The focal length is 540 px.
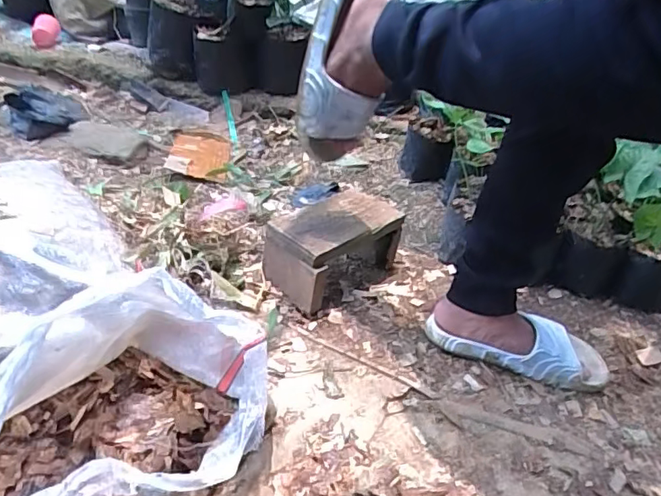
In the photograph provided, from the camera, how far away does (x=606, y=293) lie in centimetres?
105.1

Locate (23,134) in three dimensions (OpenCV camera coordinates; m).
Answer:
(-0.783, -0.289, 1.372)

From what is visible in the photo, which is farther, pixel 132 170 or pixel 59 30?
pixel 59 30

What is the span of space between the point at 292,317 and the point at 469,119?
600 mm

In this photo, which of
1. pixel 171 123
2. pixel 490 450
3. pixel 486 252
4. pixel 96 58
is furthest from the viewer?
pixel 96 58

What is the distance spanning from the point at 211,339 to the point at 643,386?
0.689 m

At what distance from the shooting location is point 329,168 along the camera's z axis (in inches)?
53.86

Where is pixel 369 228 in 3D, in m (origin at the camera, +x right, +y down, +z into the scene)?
(0.067, -0.034, 0.927)

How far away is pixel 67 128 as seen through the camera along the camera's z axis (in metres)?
1.398

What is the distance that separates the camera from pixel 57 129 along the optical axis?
137.4 cm

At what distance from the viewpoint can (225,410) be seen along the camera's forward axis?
2.294 ft

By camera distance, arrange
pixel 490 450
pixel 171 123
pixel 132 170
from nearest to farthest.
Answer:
pixel 490 450 → pixel 132 170 → pixel 171 123

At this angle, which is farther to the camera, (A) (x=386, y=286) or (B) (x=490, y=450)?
(A) (x=386, y=286)

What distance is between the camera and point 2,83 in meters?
1.641

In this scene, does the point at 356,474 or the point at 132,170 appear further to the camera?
the point at 132,170

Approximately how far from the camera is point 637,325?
1002mm

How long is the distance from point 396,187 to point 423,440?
0.743 meters

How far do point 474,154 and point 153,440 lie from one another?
0.856m

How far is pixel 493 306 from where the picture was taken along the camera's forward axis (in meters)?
0.838

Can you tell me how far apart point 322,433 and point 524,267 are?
0.382m

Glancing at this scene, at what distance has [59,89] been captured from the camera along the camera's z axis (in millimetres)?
1624

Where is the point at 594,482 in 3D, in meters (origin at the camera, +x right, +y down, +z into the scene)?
(0.347, 0.307, 0.707)

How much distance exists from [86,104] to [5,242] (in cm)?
105.1
